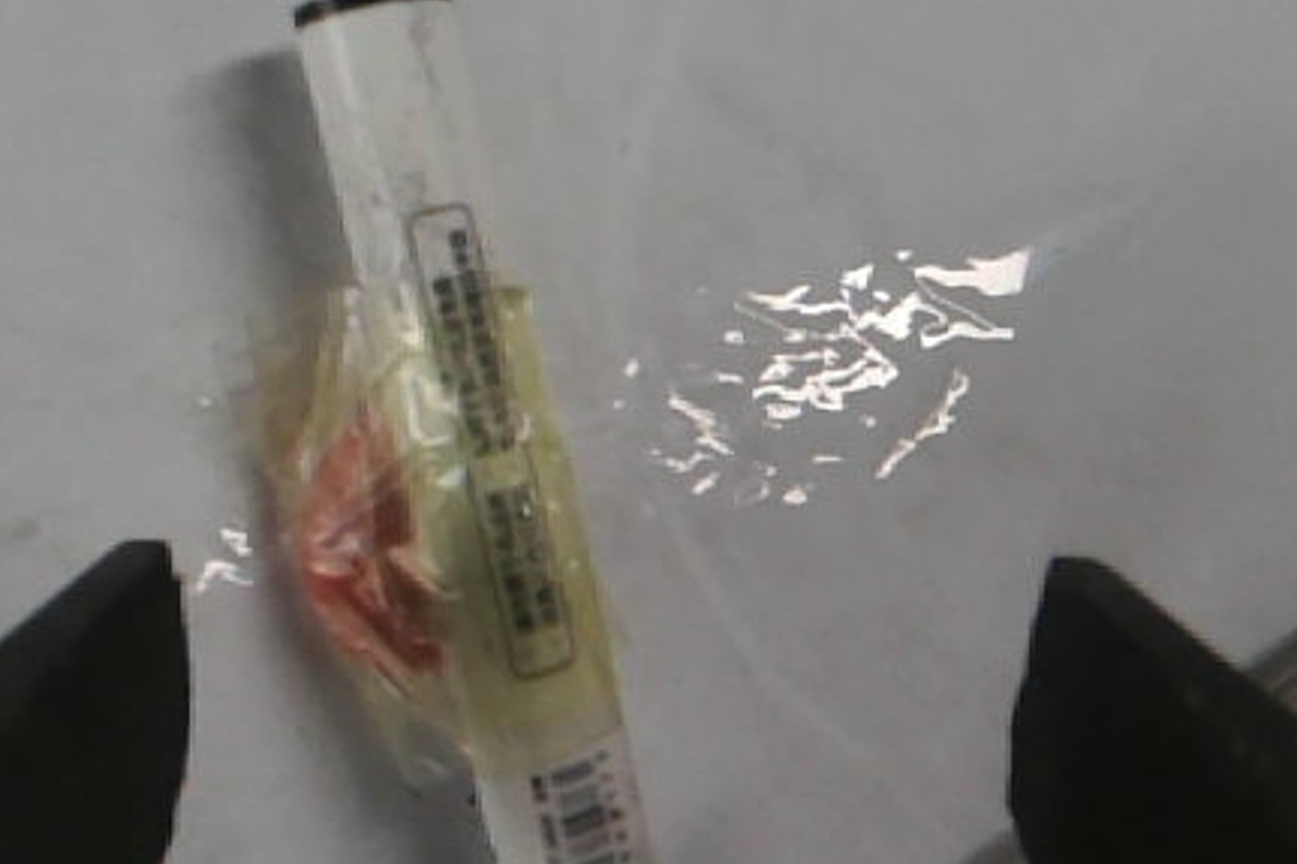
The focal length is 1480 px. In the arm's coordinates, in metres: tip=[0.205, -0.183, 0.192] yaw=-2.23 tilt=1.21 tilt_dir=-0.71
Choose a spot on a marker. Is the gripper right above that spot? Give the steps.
Marker: pixel (458, 477)
Where the gripper would land: (558, 821)
Offset right in the picture ≈ -0.013 m
Offset up in the picture ≈ 0.020 m
Picture right, in the arm's axes = (cos(yaw), sin(yaw)) = (cos(-2.23), sin(-2.23)) = (-0.612, -0.790)
Picture up, in the arm's axes = (-sin(yaw), cos(yaw)) = (0.790, -0.612)
Move = offset right * picture right + offset up * picture up = -0.013 * (-0.612, -0.790) + 0.020 * (0.790, -0.612) = (0.024, -0.002) m
Target = tip + move = (0.205, -0.183) + (0.024, -0.002) = (0.229, -0.185) m
Length of the move = sqrt(0.024^2 + (-0.002)^2) = 0.024 m
Lined up (within 0.02 m)? 0.024 >= 0.02, so no
